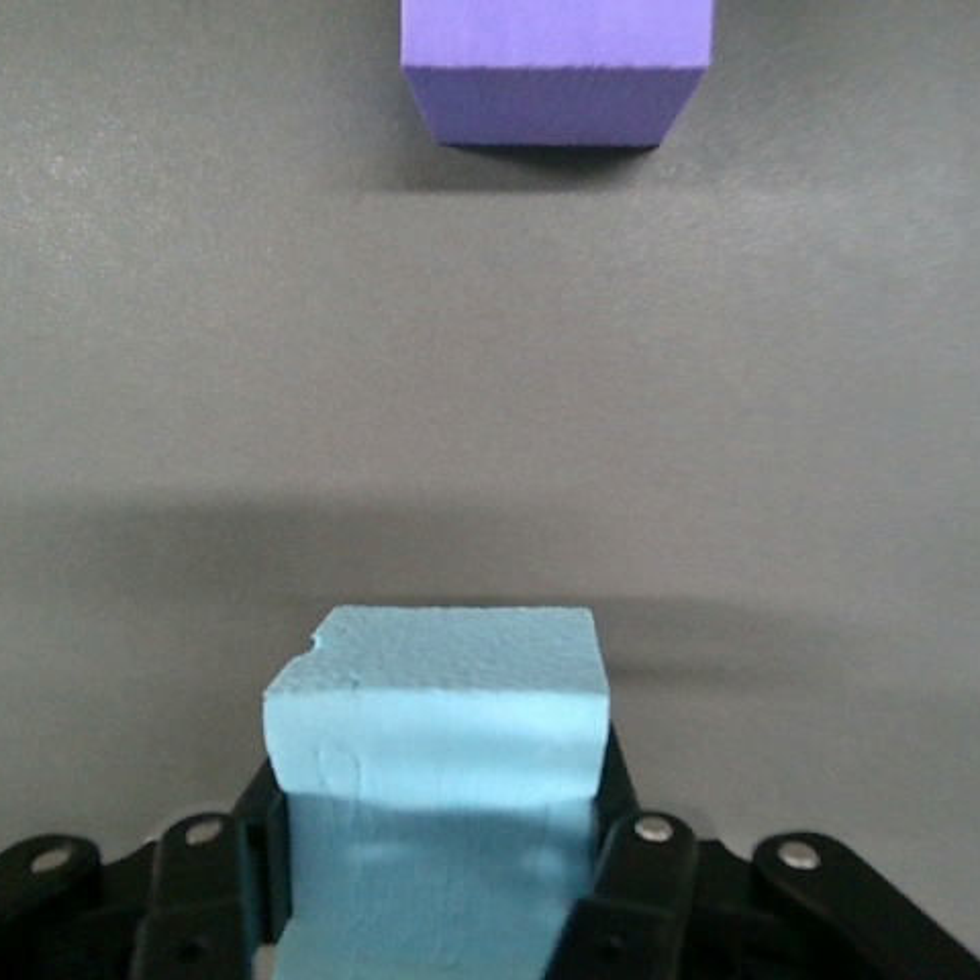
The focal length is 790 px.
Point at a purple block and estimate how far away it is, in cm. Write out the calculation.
Position in the image: (505, 72)
Edges: (407, 73), (701, 73)
Size in pixels = 701 - 407 = 294 px
Actual size ≈ 6.1 cm
Depth = focal length × actual size / size in pixels = 790 × 6.1 / 294 = 16.4 cm
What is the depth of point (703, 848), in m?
0.118
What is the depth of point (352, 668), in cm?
13.8
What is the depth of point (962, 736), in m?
0.237
